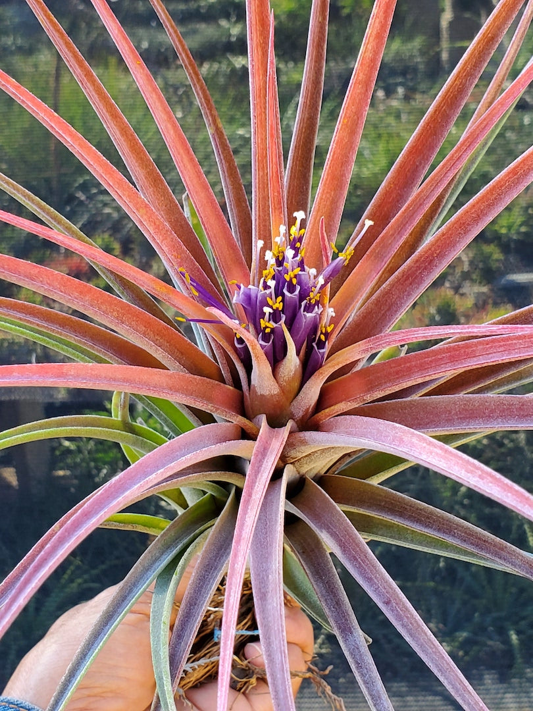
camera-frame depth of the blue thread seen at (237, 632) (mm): 311
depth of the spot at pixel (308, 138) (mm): 296
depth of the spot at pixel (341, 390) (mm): 267
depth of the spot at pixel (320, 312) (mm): 261
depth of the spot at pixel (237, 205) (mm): 303
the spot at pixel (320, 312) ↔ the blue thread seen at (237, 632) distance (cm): 13
